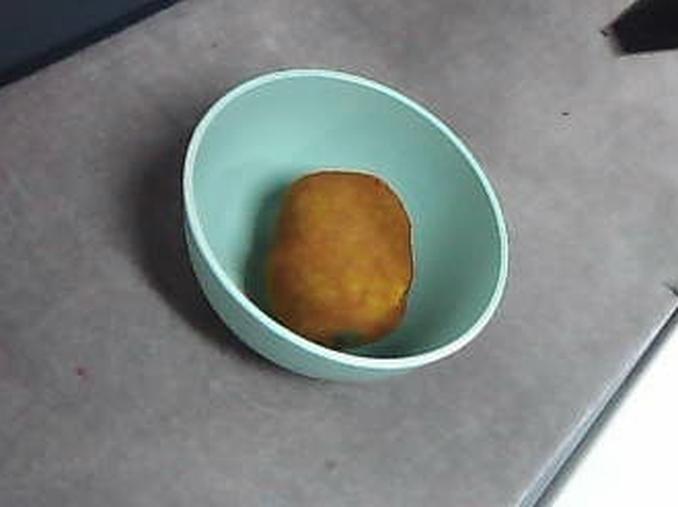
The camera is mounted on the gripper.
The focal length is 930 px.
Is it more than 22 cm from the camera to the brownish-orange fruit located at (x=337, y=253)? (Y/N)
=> Y.
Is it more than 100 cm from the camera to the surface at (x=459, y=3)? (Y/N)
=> N.
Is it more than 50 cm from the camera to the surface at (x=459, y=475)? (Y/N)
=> N.
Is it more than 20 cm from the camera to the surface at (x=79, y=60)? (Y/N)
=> Y.
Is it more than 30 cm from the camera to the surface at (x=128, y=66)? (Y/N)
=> Y.
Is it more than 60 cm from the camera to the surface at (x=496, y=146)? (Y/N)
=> N.
